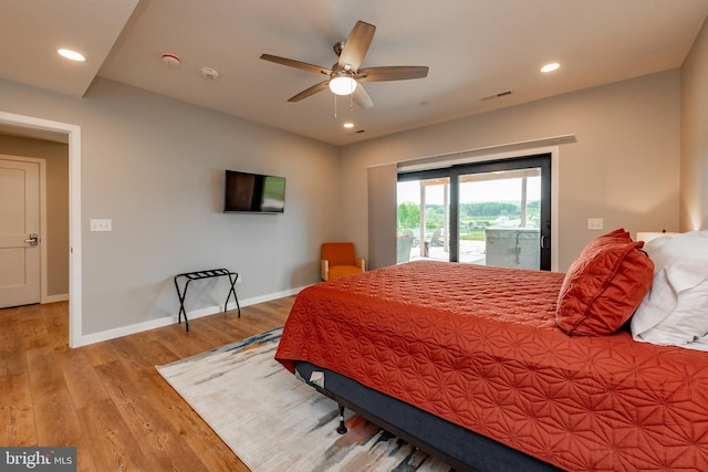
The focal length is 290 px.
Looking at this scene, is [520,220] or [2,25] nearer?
[2,25]

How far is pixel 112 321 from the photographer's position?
3150 millimetres

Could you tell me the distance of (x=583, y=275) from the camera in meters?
1.20

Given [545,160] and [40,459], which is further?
[545,160]

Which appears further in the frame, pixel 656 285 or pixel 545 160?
pixel 545 160

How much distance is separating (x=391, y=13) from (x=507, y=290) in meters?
2.11

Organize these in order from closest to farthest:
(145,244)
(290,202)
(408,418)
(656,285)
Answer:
(656,285) → (408,418) → (145,244) → (290,202)

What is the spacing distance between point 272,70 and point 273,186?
1869 millimetres

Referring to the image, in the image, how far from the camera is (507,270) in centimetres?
273

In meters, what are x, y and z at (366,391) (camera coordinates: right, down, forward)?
(0.07, 0.84, 1.55)

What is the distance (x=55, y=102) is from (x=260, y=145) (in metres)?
2.16

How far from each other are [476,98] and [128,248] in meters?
4.39

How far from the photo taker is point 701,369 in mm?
870

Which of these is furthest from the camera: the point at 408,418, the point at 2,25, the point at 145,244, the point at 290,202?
the point at 290,202

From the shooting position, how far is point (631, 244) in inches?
44.4

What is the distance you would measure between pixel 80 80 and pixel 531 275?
432 centimetres

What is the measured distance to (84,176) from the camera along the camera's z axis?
2.94 metres

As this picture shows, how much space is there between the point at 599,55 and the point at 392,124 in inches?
96.1

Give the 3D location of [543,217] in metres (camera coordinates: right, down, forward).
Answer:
(2.40, -0.24, 3.65)

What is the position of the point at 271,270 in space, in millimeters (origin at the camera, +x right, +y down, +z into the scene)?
(-1317, 548, 4617)

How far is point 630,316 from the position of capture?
1.11 metres

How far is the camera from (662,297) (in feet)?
3.52

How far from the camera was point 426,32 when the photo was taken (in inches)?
89.7
